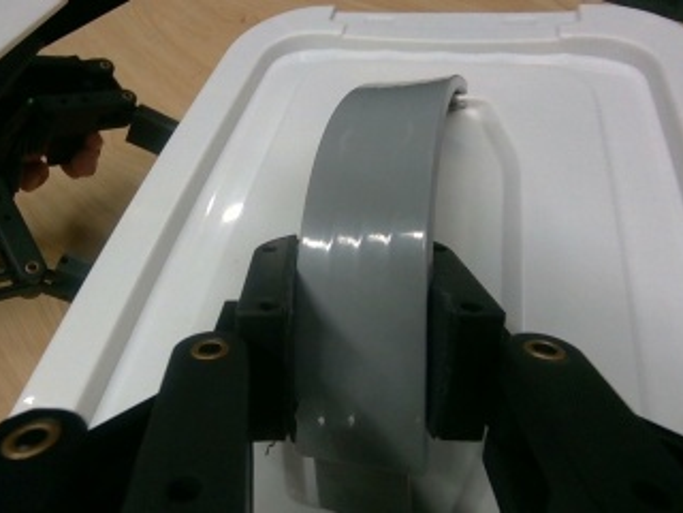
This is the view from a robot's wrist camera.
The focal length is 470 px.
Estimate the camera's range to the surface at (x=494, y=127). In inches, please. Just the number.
6.7
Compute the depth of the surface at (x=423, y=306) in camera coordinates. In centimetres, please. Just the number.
8.2
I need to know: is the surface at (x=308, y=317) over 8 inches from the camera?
No.
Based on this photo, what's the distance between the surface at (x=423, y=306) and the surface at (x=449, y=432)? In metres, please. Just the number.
0.021
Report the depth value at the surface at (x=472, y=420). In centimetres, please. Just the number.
7.8
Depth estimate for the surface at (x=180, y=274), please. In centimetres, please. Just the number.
15.0
